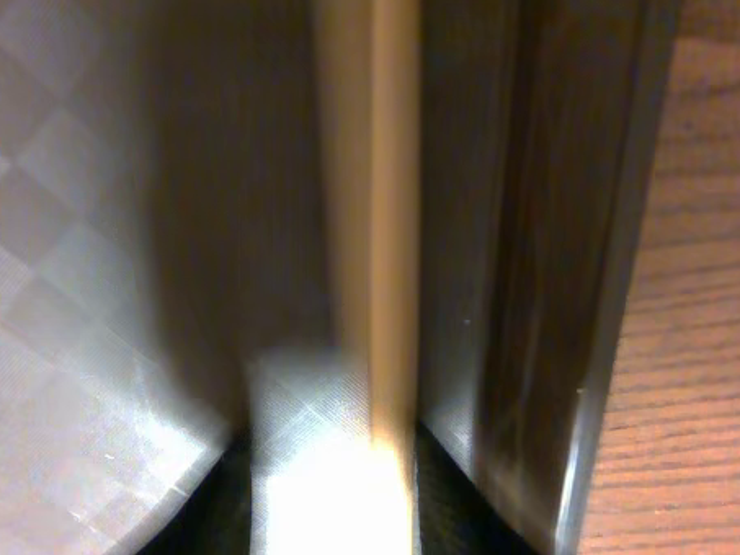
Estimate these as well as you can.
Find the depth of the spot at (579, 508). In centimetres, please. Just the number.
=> 10.8
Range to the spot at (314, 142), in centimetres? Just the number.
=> 8.0
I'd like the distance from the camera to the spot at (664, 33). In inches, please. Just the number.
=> 3.1
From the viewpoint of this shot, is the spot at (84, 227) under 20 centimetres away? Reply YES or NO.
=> YES
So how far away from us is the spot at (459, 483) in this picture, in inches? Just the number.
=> 2.8
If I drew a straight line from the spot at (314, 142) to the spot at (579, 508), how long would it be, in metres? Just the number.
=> 0.088
